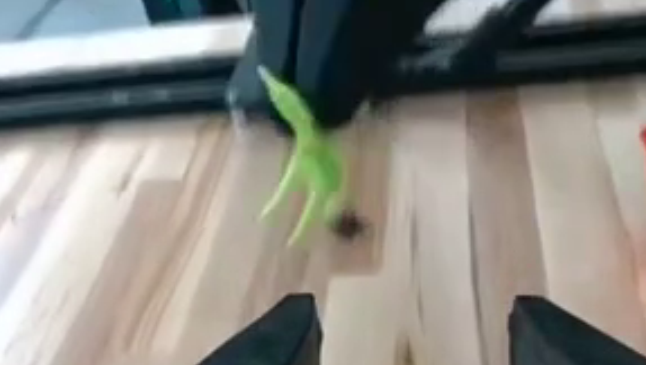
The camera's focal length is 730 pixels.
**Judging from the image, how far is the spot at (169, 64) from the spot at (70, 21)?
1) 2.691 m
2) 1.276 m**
1

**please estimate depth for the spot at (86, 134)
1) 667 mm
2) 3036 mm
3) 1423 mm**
1

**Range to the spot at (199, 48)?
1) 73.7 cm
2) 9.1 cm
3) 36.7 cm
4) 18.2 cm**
1

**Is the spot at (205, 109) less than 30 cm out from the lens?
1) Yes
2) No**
2

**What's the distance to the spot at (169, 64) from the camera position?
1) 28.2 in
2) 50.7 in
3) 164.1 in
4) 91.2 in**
1

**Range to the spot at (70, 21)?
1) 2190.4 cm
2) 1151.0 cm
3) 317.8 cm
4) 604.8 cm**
3

